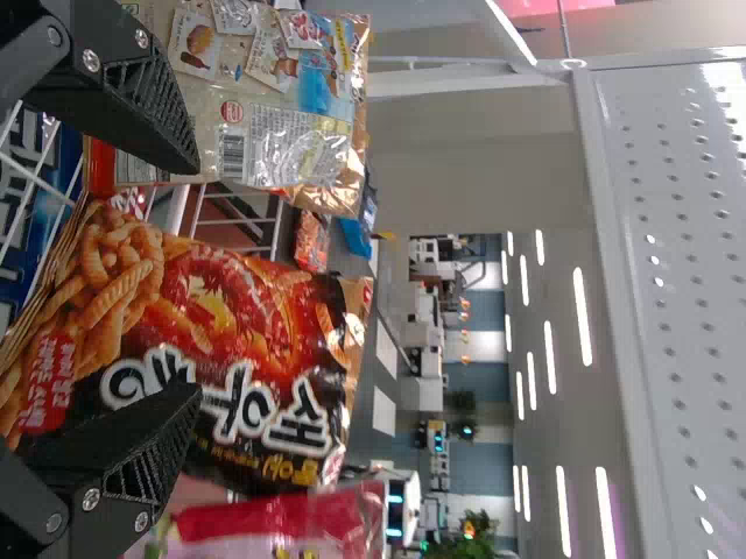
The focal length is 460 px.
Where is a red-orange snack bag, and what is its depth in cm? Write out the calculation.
Location: (138, 309)
Edges: (17, 320), (356, 379)
Span in the image = √((356 − 17)² + (379 − 320)²) = 344 px
Actual span ≈ 18.6 cm
Distance from the camera = focal length × actual span ÷ span in the image = 460 × 18.6 ÷ 344 = 24.9 cm
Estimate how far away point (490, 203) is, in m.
2.129
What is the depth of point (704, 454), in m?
0.262
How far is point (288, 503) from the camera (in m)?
0.248
